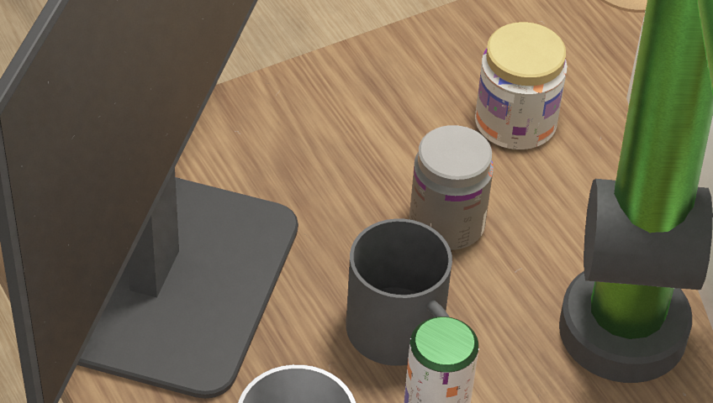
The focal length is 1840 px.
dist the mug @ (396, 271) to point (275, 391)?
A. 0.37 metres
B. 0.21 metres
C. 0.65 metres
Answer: B. 0.21 metres
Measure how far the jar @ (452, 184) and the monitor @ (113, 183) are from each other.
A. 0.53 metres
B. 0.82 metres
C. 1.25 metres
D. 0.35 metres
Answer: D. 0.35 metres
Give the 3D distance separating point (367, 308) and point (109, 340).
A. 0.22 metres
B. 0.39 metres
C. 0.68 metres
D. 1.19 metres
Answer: A. 0.22 metres
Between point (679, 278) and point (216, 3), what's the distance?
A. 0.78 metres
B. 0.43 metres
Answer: B. 0.43 metres
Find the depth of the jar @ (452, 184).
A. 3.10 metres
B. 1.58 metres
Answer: B. 1.58 metres
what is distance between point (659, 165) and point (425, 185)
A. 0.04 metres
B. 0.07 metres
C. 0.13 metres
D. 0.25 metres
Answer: D. 0.25 metres
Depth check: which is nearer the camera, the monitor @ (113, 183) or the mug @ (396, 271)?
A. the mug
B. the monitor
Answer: B. the monitor
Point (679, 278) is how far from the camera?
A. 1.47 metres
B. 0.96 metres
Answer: A. 1.47 metres
